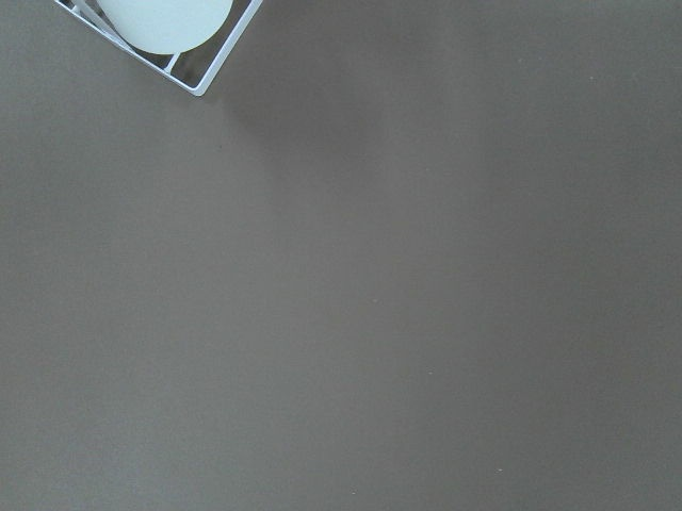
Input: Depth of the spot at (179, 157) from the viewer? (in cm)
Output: 37.2
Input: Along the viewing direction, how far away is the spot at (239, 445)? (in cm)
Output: 37.3
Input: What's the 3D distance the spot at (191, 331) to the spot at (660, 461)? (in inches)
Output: 14.5
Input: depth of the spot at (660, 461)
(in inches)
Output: 14.8
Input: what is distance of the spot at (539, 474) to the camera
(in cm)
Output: 37.5
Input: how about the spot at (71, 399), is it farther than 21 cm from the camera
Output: Yes
